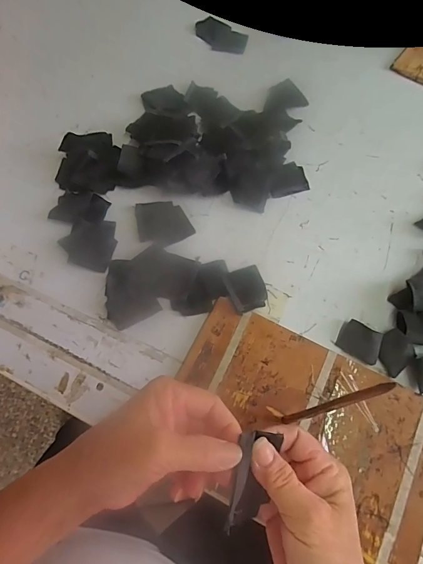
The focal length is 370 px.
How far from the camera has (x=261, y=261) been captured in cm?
45.1

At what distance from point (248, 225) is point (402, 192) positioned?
0.219 meters

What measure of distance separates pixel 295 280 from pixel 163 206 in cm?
19.3

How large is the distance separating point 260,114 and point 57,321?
0.397 meters

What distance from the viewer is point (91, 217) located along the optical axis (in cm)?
46.3

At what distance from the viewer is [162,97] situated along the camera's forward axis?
544mm

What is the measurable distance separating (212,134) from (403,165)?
272mm

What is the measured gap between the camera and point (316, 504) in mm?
225

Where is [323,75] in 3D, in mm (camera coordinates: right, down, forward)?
(176, -322, 570)

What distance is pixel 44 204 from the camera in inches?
18.62

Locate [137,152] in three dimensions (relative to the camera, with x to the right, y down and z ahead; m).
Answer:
(-0.094, -0.165, 0.465)

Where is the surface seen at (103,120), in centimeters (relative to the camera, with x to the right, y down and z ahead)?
(-15.9, -23.9, 53.9)

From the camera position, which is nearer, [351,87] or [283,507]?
[283,507]

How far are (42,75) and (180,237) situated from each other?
1.189ft

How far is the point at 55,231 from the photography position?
459 millimetres

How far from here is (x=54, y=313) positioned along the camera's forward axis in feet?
1.387

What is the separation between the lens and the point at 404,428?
372 millimetres

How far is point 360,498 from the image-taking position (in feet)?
1.141

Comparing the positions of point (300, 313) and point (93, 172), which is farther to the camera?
point (93, 172)

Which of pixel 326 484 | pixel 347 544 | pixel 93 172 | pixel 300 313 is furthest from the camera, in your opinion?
pixel 93 172

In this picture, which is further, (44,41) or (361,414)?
(44,41)

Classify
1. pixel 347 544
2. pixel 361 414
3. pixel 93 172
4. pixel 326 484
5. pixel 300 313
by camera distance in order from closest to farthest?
1. pixel 347 544
2. pixel 326 484
3. pixel 361 414
4. pixel 300 313
5. pixel 93 172

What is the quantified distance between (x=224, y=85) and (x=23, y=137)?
1.010 feet
